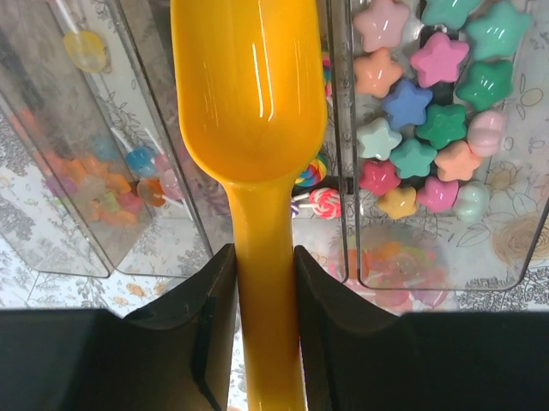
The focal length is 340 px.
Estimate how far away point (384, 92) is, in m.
0.167
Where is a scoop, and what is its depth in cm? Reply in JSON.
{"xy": [249, 60], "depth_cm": 14.7}
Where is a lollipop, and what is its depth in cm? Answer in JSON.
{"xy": [315, 173], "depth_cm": 20.7}
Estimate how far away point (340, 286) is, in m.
0.094
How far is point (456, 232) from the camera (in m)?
0.224
